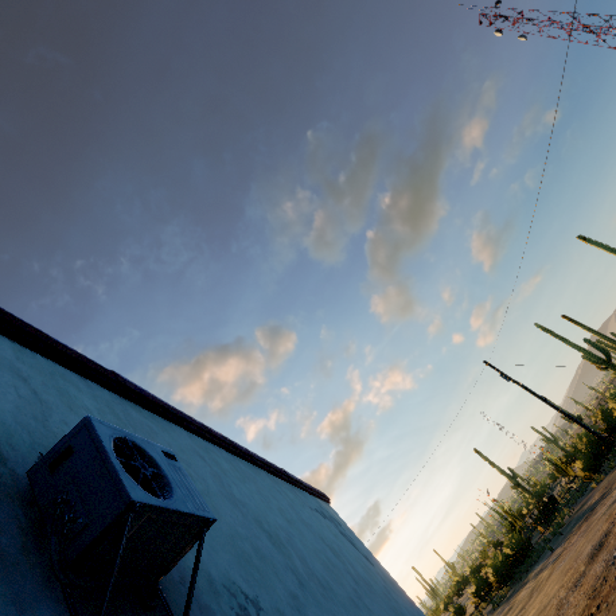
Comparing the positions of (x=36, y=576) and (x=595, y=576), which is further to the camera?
(x=595, y=576)

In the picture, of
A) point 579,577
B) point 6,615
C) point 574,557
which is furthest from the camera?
point 574,557

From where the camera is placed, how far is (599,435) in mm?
28560

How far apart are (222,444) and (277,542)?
1.63 meters

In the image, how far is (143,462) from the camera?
236cm

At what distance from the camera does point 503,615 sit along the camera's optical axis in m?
21.4

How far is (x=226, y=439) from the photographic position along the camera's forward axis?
634cm

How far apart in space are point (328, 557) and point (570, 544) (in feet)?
55.5

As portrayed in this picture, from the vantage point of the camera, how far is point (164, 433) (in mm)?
4449

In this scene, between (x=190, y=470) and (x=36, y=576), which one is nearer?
(x=36, y=576)

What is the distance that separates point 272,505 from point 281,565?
1.64 metres

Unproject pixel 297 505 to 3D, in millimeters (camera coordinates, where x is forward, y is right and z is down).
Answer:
(7380, -205, 3244)

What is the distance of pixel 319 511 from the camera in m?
8.67

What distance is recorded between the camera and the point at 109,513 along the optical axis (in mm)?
1817

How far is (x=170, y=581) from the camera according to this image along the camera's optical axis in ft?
8.08

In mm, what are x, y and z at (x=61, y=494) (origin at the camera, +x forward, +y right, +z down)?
(1916, -1105, 824)

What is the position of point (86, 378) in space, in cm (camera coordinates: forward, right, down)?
(381, -200, 63)

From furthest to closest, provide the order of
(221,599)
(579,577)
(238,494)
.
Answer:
(579,577), (238,494), (221,599)

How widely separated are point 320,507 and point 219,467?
477cm

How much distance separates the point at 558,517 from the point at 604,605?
22120 mm

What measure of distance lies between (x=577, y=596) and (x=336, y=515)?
19.9ft

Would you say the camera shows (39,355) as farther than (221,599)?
Yes

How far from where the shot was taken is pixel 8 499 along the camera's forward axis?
6.18ft
